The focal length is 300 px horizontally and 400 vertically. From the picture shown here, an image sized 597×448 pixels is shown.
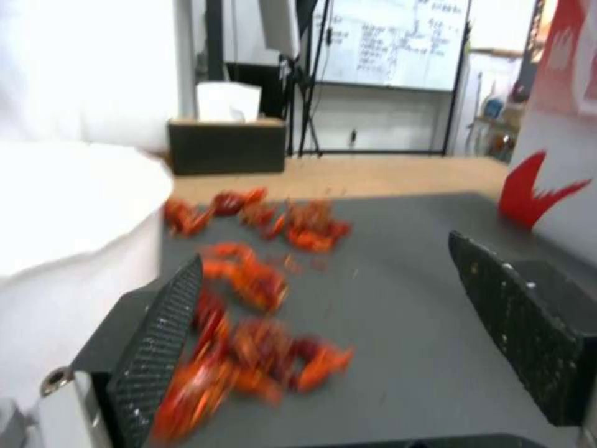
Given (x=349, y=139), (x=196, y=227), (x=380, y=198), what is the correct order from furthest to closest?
(x=349, y=139) > (x=380, y=198) > (x=196, y=227)

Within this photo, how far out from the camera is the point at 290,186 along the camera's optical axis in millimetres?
584

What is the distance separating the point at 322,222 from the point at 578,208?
0.354 metres

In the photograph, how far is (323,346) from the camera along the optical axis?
0.787ft

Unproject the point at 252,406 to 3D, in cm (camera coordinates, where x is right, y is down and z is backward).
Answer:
(-3.1, 9.4, -21.4)

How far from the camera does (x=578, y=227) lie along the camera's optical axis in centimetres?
41.4

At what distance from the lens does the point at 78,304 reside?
18.8 cm

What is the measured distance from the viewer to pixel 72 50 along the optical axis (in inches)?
22.24

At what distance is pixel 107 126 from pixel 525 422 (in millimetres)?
706

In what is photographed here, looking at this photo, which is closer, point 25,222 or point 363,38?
point 25,222

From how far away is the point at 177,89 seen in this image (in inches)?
24.77

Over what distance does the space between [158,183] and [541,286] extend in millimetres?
291

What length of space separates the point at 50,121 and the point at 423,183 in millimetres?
768

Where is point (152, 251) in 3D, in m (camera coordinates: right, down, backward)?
(-0.116, 0.013, -0.243)

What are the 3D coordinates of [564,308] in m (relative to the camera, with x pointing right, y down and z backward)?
(0.066, 0.015, -0.074)

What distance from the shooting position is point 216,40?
0.750 m

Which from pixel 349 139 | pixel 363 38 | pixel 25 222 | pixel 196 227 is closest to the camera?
pixel 25 222

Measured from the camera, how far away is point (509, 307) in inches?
3.42

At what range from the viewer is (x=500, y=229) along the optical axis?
1.580ft

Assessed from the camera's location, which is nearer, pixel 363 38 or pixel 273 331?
pixel 273 331

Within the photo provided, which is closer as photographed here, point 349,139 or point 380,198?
point 380,198

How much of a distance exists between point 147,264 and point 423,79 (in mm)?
3041

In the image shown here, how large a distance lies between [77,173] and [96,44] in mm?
325
